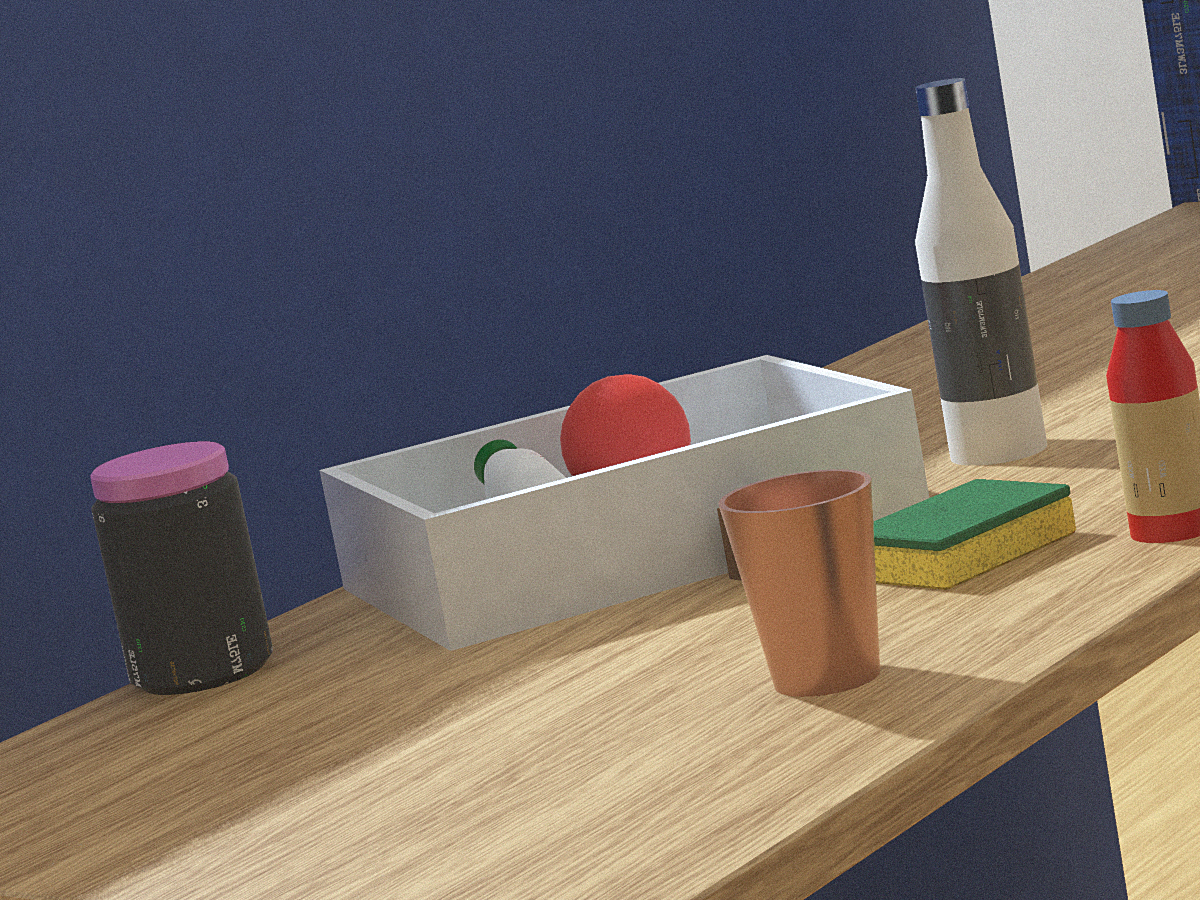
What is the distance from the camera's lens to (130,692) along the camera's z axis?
176.3 centimetres

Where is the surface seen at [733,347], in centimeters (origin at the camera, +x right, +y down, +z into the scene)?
(10.7, -8.2, 251.9)

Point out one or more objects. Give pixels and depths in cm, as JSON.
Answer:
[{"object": "sponge", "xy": [969, 531], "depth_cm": 166.9}, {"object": "jar", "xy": [180, 568], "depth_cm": 171.8}]

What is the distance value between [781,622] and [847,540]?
0.052 meters

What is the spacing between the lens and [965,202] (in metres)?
1.892

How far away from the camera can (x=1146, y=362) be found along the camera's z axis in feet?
5.435

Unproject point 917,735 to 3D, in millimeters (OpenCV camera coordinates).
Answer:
(144, 130, 1434)

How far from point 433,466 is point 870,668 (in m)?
0.459

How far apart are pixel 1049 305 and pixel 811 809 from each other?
1085mm

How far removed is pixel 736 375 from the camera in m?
1.977

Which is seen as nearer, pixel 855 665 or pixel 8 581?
pixel 855 665

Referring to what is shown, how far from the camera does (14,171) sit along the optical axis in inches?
76.67

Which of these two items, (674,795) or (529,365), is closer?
(674,795)

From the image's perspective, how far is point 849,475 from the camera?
1.544 meters

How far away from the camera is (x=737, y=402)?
6.495 ft

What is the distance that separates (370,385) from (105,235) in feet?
0.853

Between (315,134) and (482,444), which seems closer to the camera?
(482,444)

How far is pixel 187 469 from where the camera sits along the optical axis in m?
1.715
